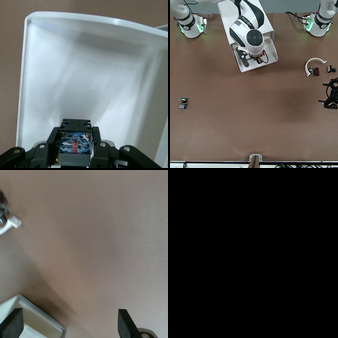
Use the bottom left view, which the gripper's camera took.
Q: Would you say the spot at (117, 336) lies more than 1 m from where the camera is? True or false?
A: False.
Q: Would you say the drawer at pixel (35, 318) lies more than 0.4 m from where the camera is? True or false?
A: True.
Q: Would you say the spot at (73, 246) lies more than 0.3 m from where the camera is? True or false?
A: True.
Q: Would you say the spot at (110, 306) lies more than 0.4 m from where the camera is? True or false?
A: True.
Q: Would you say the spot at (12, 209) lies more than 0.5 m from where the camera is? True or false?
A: False.
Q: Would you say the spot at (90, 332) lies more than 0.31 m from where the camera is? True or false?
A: True.
